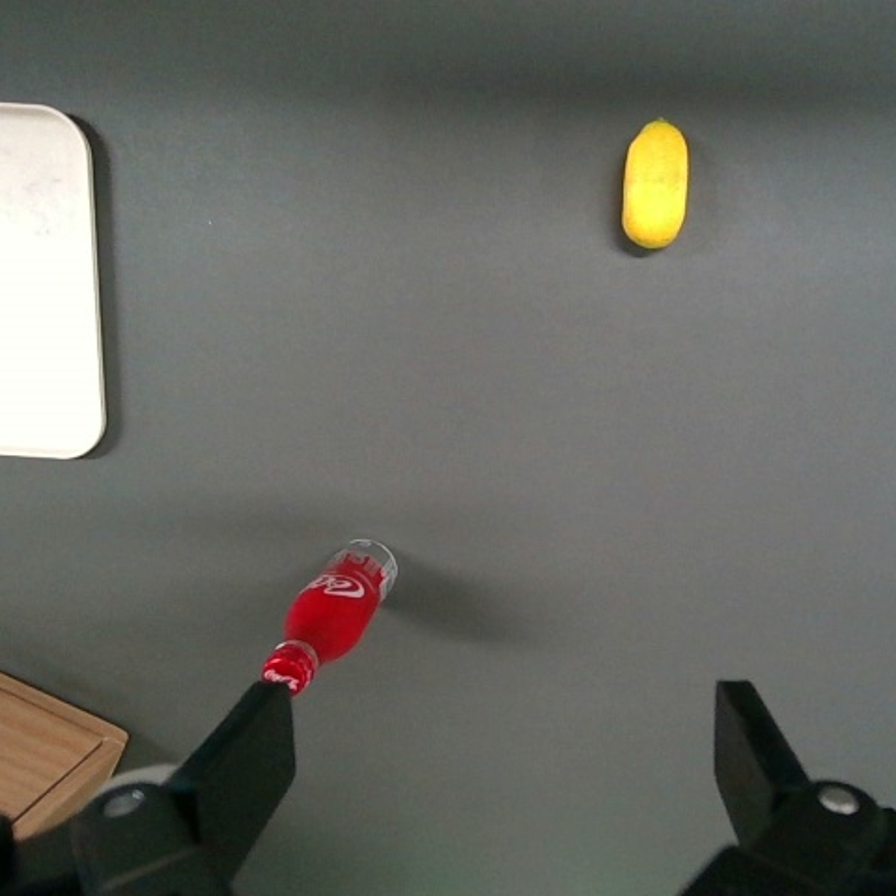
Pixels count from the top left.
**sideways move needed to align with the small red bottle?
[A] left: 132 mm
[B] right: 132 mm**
A

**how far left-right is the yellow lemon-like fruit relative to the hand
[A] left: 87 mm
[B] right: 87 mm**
B

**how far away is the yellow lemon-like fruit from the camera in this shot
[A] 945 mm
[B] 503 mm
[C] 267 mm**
B

